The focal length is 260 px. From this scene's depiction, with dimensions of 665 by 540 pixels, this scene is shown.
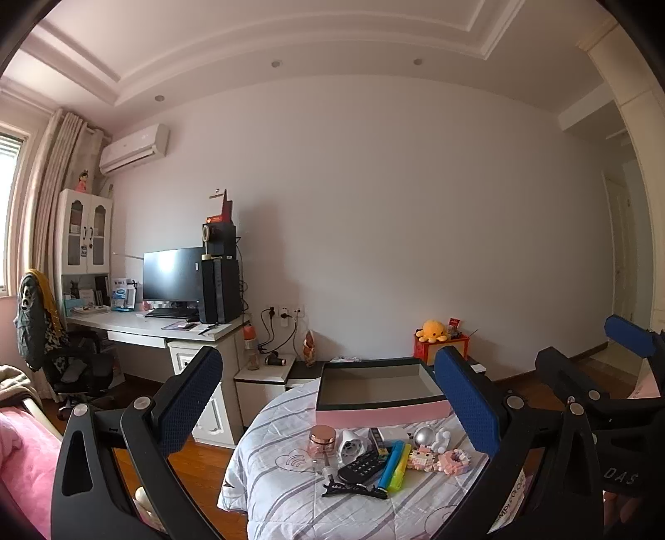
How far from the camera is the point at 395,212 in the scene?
161.8 cm

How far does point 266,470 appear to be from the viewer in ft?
1.040

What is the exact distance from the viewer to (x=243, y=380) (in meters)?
1.284

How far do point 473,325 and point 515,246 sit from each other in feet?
2.314

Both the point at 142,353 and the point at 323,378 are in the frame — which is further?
the point at 142,353

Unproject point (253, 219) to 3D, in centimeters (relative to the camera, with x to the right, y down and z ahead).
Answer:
(-49.2, -35.9, 166.0)

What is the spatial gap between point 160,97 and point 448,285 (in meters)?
2.777

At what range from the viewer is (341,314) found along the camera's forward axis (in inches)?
64.47

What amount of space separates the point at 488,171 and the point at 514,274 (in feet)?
2.691

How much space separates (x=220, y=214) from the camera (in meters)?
1.410

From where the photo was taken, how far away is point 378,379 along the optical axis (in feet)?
2.175

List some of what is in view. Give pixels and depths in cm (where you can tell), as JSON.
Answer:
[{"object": "pink box", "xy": [380, 408], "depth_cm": 44.4}, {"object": "striped quilt", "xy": [282, 499]}]

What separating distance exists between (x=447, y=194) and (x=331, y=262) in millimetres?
955

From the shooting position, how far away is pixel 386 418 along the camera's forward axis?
1.455 feet

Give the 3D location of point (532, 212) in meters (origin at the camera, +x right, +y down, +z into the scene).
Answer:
(1.708, -0.506, 1.566)

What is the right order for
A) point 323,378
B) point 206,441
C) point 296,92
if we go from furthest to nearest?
point 296,92 > point 206,441 > point 323,378

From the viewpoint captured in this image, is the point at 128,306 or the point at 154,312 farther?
the point at 128,306

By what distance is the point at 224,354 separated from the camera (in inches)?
47.92
